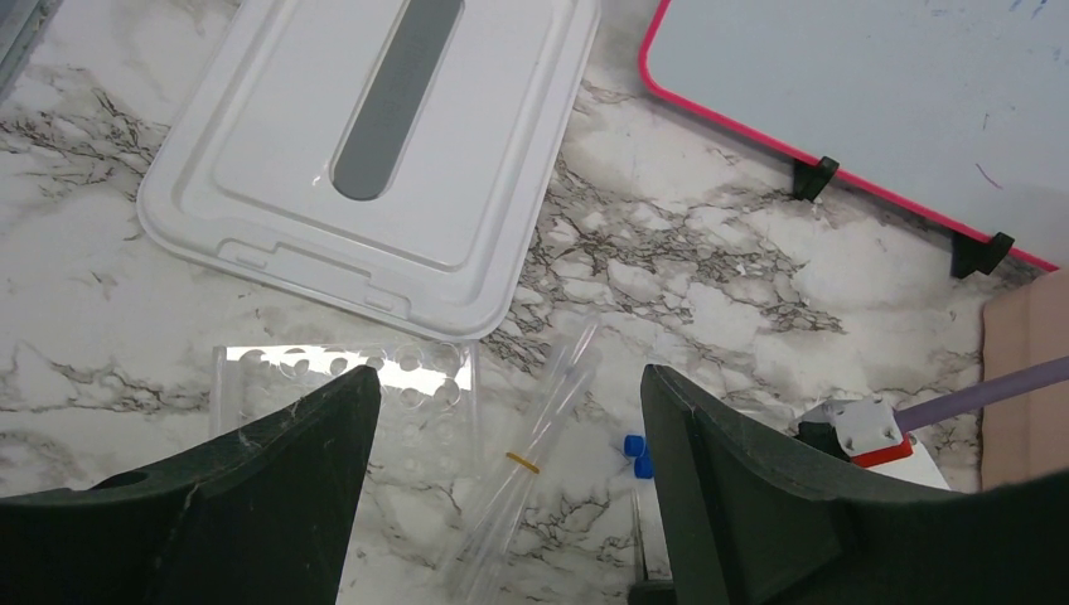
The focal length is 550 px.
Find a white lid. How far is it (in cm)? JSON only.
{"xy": [439, 78], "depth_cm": 35.0}
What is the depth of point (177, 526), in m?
0.06
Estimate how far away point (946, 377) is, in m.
0.41
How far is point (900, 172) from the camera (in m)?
0.39
